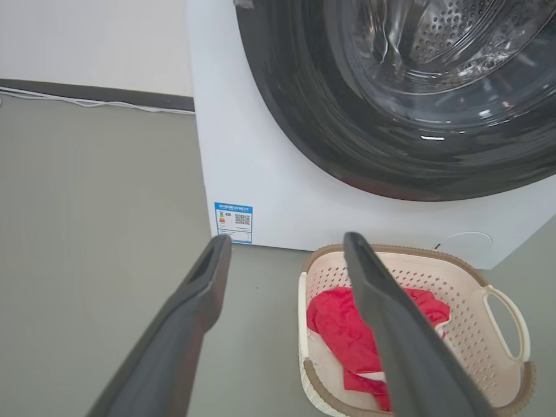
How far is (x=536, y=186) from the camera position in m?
0.440

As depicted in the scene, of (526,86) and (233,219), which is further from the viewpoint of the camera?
(233,219)

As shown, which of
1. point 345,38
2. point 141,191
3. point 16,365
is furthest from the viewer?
point 141,191

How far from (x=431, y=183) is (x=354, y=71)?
0.659 feet

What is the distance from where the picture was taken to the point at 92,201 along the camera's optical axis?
713mm

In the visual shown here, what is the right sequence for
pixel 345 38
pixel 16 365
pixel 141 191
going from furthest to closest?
pixel 141 191
pixel 16 365
pixel 345 38

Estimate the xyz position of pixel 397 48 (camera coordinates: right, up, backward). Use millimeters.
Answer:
(148, 199, -341)

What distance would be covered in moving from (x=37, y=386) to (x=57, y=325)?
101 millimetres

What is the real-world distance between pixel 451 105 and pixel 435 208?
0.644 feet

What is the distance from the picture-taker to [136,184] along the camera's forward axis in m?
0.757

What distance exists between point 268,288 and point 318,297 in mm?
115

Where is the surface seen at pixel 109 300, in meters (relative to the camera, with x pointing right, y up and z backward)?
(-0.316, -0.173, -0.546)

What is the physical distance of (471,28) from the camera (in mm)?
318

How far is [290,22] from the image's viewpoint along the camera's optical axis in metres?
0.290

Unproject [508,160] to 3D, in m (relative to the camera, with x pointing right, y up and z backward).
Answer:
(0.313, 0.066, -0.369)

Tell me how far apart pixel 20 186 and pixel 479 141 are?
99.4 cm

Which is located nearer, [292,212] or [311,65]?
[311,65]

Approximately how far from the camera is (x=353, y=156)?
404 mm

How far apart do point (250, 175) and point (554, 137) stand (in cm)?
43.0

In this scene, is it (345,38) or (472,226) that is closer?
(345,38)

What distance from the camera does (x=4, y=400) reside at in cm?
42.2

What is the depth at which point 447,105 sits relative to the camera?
36.9 cm

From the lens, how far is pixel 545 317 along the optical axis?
534mm
